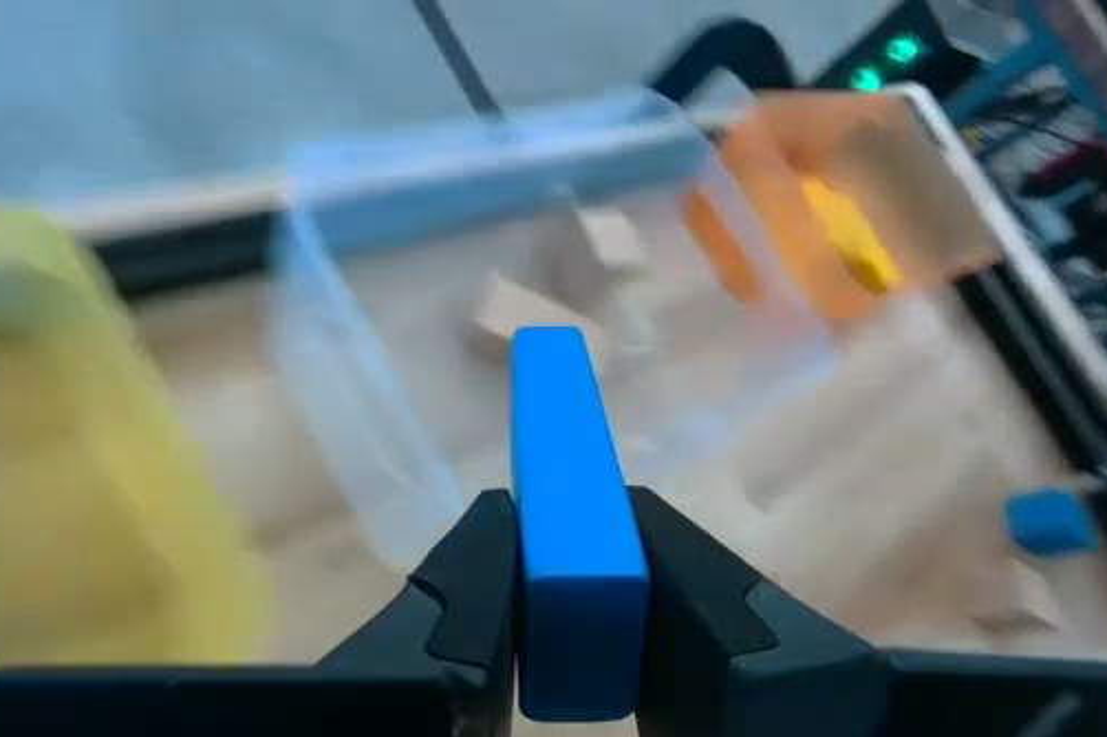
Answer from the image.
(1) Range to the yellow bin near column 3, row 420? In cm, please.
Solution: The range from the camera to the yellow bin near column 3, row 420 is 21.0 centimetres.
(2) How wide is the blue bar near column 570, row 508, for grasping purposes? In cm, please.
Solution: The blue bar near column 570, row 508 is approximately 1.5 centimetres in width.
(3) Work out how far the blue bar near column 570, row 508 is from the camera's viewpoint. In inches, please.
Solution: From the viewpoint of this photo, the blue bar near column 570, row 508 is 3.5 inches away.
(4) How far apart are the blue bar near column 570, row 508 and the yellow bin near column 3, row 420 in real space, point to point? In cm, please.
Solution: Measured in 3D, the distance from the blue bar near column 570, row 508 to the yellow bin near column 3, row 420 is 19.7 centimetres.
